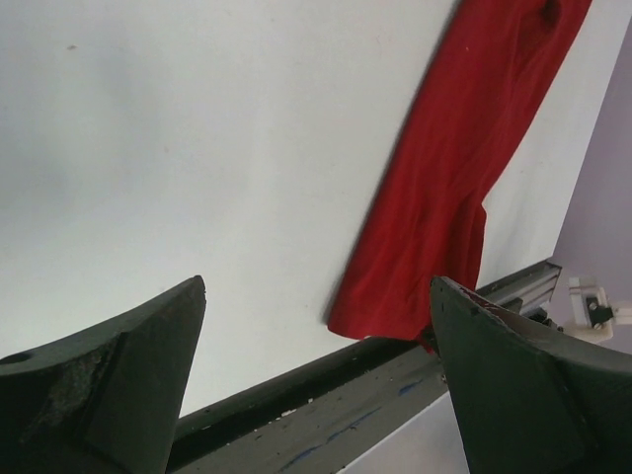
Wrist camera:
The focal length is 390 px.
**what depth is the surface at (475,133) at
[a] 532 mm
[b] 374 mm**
[b] 374 mm

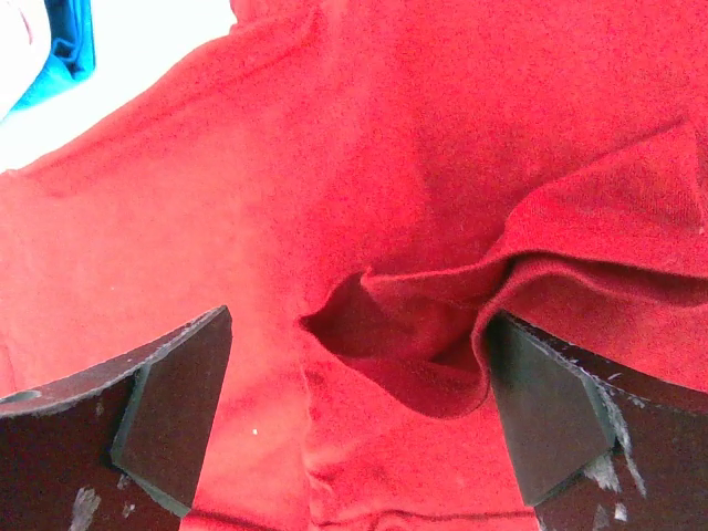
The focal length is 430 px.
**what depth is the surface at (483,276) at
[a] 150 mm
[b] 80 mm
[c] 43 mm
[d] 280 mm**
[a] 150 mm

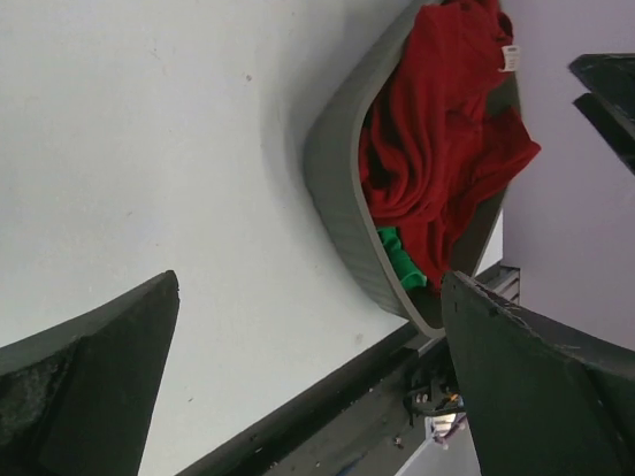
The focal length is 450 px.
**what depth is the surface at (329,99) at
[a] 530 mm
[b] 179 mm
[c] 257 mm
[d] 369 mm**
[d] 369 mm

